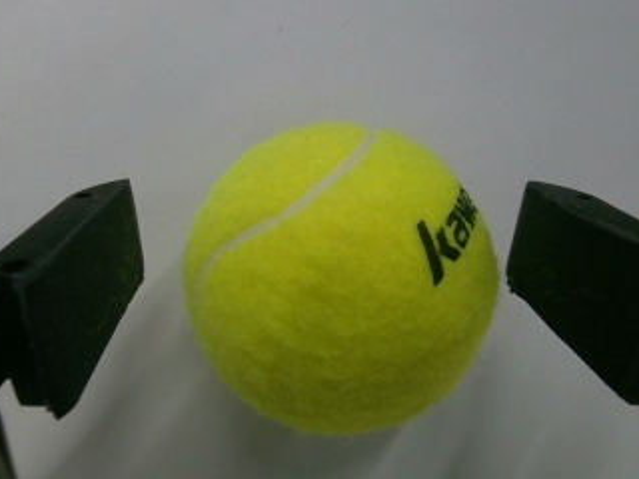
the camera and pixel (194, 34) less than 0.08 m apart?
no

Find which of pixel (42, 66) and pixel (540, 34) lies farther from the camera.
pixel (540, 34)

between pixel (326, 154) and pixel (504, 254) which is further from camera
pixel (504, 254)

Based on this photo, what's the distance between pixel (540, 34) and pixel (326, 154)?
approx. 0.160 m

distance camera pixel (110, 38)
approx. 0.146 m

Find the depth of pixel (172, 138).
approx. 0.138 m

Any idea how far pixel (194, 34) is from pixel (504, 254)?
approx. 0.132 m

